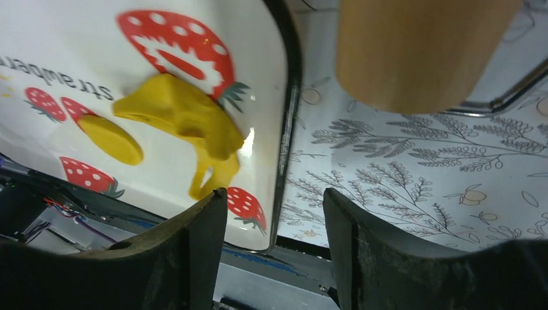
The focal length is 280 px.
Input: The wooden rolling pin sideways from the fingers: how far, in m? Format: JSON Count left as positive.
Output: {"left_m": -0.031}
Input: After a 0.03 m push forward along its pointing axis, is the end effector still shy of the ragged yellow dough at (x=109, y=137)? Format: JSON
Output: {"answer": true}
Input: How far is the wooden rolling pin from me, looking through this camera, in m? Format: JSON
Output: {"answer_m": 0.060}
